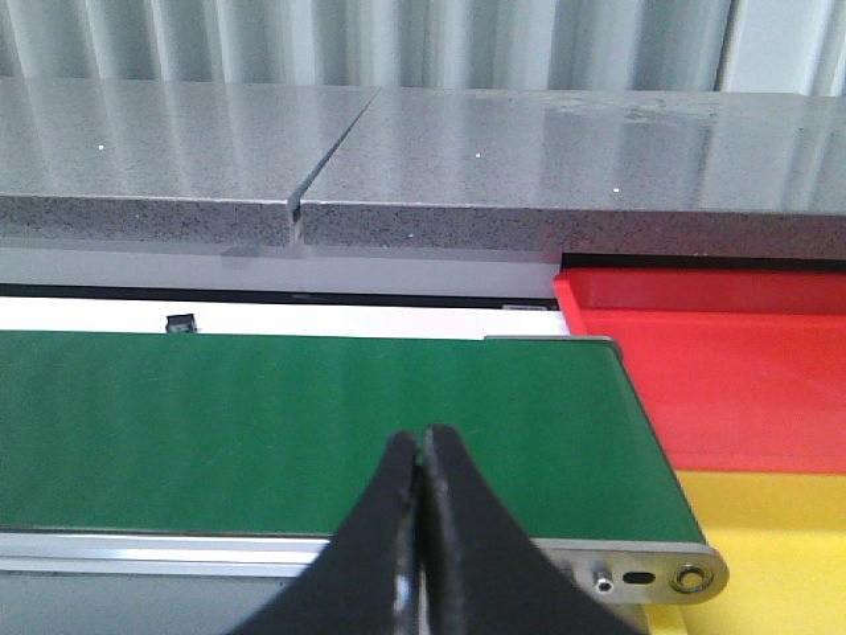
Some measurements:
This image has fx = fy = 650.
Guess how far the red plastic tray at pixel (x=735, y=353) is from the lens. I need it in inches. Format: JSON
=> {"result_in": 19.5}
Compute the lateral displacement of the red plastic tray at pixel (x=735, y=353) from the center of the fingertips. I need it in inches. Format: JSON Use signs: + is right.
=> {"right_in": 9.2}
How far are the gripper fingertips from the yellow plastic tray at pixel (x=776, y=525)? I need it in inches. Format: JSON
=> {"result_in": 11.6}
